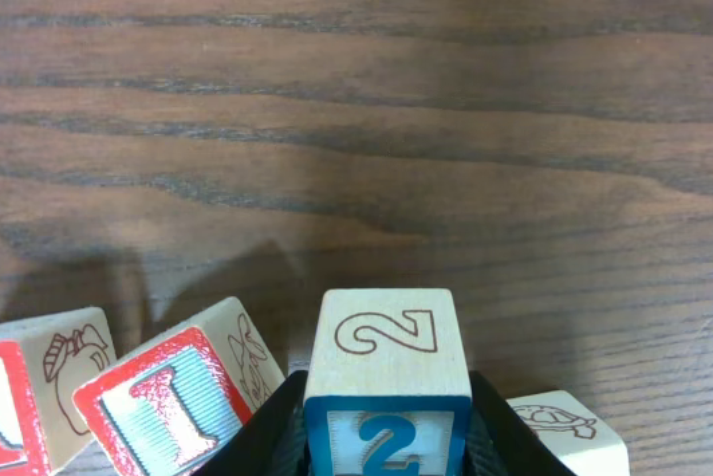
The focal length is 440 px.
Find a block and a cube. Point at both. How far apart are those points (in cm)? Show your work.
Block: pixel (386, 389), depth ~ 7.7 cm
Cube: pixel (166, 406), depth ~ 8.7 cm
Difference in the image plane ~ 4.5 cm
Depth difference = 8.7 - 7.7 = 1.0 cm
Distance = sqrt(difference in the image plane**2 + depth difference**2) = sqrt(4.5**2 + 1.0**2) = 4.6 cm
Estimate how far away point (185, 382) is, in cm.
8.7
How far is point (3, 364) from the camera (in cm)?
8.5
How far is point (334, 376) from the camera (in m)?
0.079
